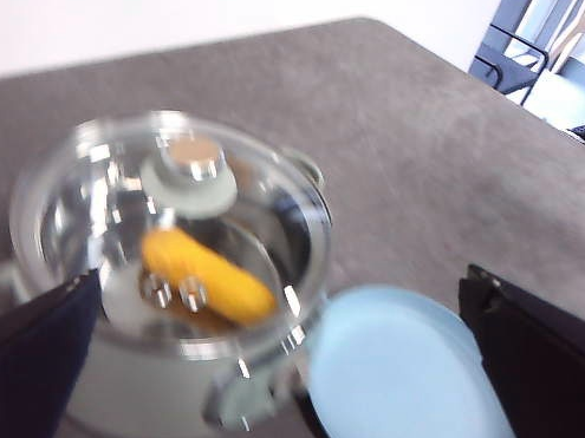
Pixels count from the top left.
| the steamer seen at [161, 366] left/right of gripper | left |
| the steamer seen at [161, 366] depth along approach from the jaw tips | 0.16 metres |
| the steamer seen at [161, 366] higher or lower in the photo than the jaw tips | lower |
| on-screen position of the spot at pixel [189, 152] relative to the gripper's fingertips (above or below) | above |
